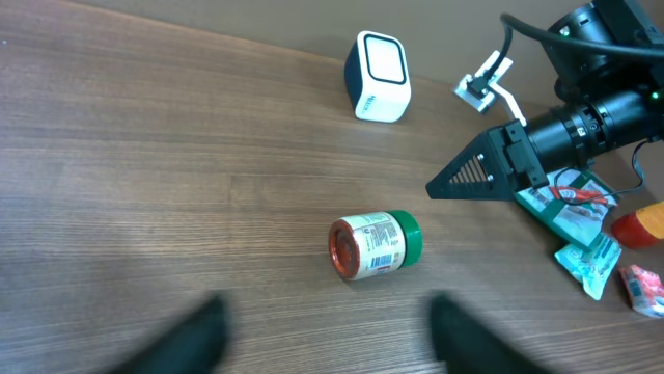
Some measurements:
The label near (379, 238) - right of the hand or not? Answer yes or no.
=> Yes.
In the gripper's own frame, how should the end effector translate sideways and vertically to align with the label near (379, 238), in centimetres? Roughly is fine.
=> The gripper should go 5 centimetres to the right and 12 centimetres down.
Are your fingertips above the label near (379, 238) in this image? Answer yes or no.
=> No.
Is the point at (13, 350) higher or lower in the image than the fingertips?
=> The point at (13, 350) is lower in the image.
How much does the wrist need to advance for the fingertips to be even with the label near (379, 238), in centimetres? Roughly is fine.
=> About 21 centimetres, forward only.
